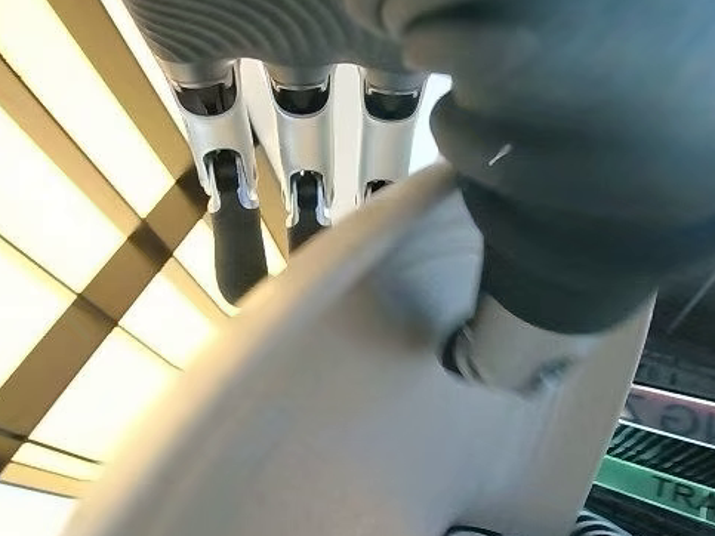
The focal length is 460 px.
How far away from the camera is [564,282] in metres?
0.071

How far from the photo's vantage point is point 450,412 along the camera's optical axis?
14.2 centimetres

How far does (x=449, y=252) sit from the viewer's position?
102 millimetres

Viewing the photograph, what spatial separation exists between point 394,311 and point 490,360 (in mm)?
23

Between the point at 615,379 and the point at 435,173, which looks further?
the point at 615,379

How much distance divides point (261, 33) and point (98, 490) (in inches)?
2.87

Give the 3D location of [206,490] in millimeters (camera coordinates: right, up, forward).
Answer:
(-30, -45, 89)

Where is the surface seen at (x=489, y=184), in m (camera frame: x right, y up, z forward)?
(0.018, 0.011, 0.064)

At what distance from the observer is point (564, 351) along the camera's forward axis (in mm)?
86

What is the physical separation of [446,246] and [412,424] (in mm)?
58

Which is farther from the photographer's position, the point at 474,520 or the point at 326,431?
the point at 474,520

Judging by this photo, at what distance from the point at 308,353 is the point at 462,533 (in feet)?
0.449

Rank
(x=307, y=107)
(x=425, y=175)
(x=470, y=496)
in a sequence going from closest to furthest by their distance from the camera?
(x=425, y=175)
(x=307, y=107)
(x=470, y=496)

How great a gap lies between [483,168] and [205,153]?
8.8cm

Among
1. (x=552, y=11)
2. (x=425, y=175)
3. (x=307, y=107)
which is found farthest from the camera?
(x=307, y=107)

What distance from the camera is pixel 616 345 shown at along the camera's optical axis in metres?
0.186

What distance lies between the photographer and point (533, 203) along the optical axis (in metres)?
0.063

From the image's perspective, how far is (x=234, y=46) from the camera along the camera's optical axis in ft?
0.271

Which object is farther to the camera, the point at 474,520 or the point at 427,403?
the point at 474,520

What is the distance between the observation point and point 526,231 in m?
0.068

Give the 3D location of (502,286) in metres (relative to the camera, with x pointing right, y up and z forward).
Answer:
(0.024, -0.003, 0.078)

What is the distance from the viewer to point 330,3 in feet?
0.221

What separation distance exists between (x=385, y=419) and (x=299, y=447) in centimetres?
2.9
